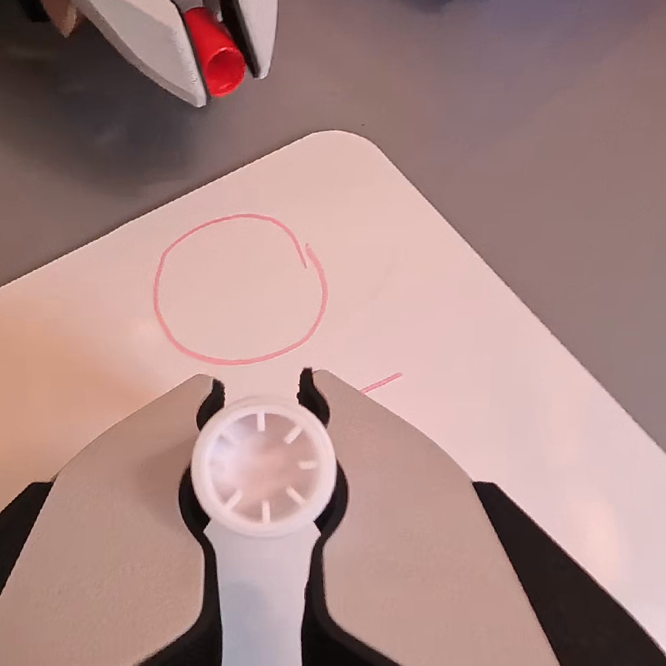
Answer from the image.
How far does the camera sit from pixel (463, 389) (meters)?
~0.213 m
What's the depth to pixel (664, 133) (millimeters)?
~288 mm
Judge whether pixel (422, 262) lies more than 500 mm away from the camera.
nope
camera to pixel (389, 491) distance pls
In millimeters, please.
~92 mm
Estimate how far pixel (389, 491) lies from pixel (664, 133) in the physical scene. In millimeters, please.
~258 mm
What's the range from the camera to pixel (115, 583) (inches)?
~2.8 in
